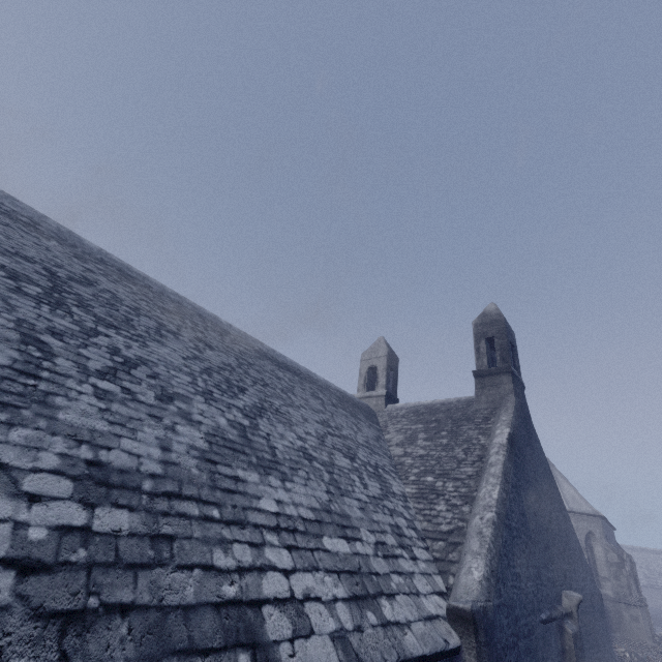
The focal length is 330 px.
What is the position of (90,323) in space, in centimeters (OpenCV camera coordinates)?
(-368, -12, 506)

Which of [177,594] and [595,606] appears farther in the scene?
[595,606]

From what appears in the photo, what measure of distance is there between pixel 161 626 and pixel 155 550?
0.56 meters

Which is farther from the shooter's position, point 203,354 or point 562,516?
point 562,516

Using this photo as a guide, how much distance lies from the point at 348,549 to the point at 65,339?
4692 millimetres

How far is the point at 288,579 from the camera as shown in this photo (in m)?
3.43

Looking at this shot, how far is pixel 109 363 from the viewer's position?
4430 mm

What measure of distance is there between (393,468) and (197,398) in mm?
6531

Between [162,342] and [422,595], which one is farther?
[162,342]

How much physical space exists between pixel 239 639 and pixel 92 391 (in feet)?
9.51

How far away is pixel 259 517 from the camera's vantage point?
154 inches

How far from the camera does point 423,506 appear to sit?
7793 mm

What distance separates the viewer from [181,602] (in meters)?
2.53

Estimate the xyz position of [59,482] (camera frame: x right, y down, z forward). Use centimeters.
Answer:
(-218, 122, 266)

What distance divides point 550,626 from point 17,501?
11.5 m

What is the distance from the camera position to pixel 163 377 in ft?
16.7

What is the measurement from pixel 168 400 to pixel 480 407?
1058 cm

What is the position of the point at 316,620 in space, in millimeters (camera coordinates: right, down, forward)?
(-147, 2825, 3234)

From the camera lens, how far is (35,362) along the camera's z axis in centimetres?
355

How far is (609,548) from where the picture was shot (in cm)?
2478

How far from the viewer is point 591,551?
2516cm

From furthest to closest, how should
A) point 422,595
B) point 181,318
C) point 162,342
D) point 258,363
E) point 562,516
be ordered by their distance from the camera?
point 562,516 > point 258,363 > point 181,318 > point 162,342 > point 422,595

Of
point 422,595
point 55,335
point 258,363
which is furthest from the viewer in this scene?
point 258,363
